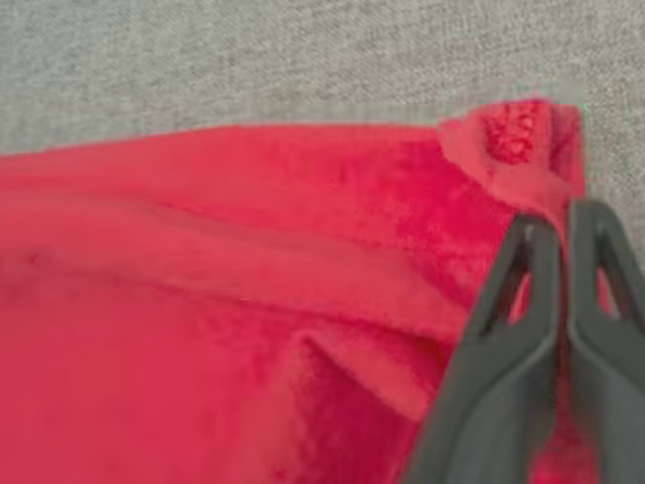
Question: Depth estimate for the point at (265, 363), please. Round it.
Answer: Around 14 centimeters

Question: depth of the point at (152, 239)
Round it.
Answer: Around 15 centimeters

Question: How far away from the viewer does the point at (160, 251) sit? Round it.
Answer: Around 15 centimeters

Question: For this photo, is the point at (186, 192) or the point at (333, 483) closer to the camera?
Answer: The point at (333, 483)

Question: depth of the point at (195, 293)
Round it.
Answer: Around 15 centimeters

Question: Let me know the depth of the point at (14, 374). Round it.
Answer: Around 17 centimeters

